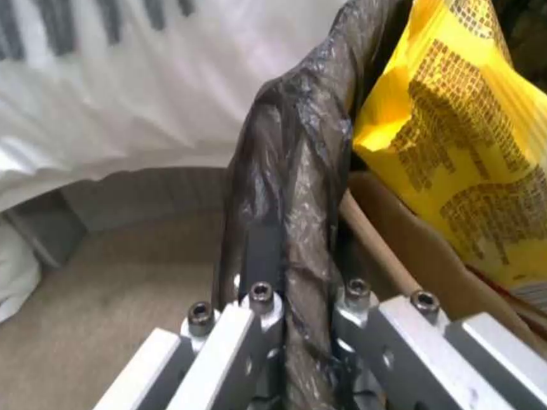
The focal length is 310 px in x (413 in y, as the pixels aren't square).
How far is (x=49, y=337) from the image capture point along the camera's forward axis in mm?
601

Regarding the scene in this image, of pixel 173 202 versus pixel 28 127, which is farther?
pixel 173 202

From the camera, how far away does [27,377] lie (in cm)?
55.8

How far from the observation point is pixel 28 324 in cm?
62.2

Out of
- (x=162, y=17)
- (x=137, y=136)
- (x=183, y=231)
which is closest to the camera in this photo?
(x=162, y=17)

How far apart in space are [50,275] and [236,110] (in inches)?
23.68

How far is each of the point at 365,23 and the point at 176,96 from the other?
10.70 inches

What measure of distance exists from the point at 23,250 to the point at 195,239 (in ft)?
1.160

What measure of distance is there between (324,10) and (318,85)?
0.642ft

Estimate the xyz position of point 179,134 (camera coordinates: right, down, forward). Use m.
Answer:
(-0.119, -0.067, 0.393)

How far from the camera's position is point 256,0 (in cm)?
30.2

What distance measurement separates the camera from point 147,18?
1.065ft

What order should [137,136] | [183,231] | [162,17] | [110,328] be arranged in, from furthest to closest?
[183,231], [110,328], [137,136], [162,17]

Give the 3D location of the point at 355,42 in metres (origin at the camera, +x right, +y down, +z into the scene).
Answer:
(0.037, -0.056, 0.144)

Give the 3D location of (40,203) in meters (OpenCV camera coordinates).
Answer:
(-0.488, -0.002, 0.634)

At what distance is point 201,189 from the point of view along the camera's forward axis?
0.733 m

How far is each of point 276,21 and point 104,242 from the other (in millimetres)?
614

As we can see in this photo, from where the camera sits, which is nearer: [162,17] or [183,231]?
[162,17]

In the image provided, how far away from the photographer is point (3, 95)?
1.324 ft

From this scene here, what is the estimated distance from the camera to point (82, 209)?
0.693m

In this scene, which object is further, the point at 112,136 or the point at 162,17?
the point at 112,136

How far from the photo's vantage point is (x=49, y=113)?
0.411 meters

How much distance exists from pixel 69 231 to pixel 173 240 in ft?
0.793
